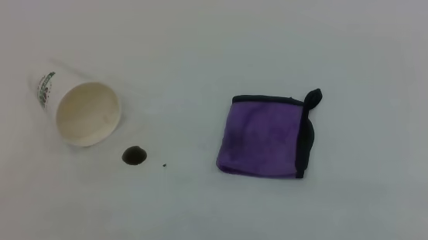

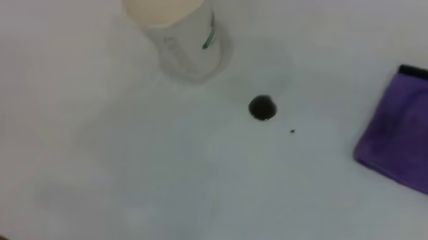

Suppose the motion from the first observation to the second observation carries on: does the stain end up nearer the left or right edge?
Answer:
right
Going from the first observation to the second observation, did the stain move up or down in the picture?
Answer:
up
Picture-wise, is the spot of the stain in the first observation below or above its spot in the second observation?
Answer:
below
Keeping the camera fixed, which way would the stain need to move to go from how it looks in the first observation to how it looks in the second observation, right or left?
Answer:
right
